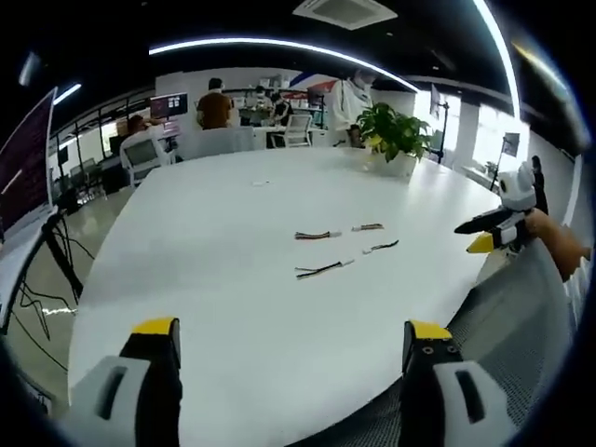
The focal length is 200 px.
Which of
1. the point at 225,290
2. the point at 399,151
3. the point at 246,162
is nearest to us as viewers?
the point at 225,290

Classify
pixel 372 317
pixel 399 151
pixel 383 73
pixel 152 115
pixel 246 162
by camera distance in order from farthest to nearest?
pixel 383 73 → pixel 152 115 → pixel 246 162 → pixel 399 151 → pixel 372 317

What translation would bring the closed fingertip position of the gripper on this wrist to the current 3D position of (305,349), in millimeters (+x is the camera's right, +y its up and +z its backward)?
(13, -80, -66)

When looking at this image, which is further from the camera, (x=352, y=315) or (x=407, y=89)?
(x=407, y=89)

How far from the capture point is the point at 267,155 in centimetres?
97.1

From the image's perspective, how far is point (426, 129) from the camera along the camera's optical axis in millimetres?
621

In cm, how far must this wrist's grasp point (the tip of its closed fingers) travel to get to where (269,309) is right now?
12.5

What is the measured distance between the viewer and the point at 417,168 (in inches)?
41.21

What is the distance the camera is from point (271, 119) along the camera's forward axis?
4066mm

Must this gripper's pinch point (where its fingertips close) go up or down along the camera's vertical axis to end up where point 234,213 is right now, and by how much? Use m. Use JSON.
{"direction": "up", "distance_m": 0.092}

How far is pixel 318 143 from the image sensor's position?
3.14 metres

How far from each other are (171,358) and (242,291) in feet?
0.66

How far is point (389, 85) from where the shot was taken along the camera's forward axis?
14.197ft

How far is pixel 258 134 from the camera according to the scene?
2.81 m

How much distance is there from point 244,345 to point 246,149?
3.787ft

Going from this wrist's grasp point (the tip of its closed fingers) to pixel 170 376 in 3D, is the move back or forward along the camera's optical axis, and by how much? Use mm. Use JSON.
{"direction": "back", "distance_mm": 74}

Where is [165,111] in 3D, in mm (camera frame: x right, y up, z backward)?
(-2144, 1967, -2227)

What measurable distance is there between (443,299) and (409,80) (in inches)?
246.80

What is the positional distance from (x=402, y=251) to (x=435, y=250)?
0.295ft

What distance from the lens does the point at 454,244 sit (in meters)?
0.36

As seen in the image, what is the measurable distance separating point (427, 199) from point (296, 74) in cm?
633.7

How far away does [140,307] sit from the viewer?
204 millimetres

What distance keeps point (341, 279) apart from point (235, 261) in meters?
0.17

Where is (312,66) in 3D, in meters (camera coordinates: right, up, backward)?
(0.458, 4.742, -4.165)

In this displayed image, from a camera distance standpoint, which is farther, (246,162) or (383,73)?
(383,73)

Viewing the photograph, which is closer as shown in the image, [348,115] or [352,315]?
[352,315]

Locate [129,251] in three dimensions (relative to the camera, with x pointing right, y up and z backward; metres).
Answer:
(-0.348, -0.042, -0.300)
